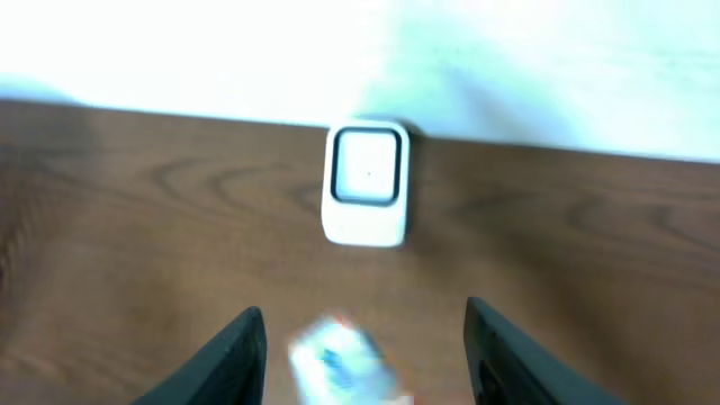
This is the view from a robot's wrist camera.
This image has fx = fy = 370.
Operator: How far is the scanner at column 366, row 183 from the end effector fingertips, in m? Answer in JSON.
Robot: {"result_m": 0.292}
